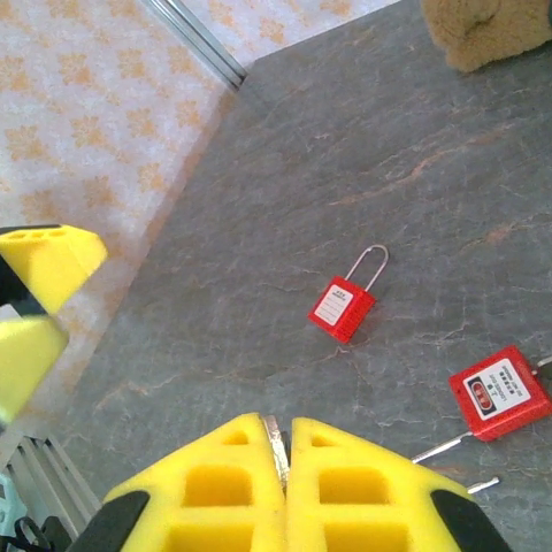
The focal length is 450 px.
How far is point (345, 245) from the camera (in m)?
0.427
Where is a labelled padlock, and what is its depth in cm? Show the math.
Location: (345, 304)
Edges: (336, 276), (374, 301)
Apparent span = √((374 - 336)² + (301 - 276)²) = 45 px
Actual span ≈ 3.9 cm
Depth = focal length × actual span / apparent span = 450 × 3.9 / 45 = 39.0 cm
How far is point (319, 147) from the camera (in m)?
0.537
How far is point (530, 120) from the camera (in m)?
0.356
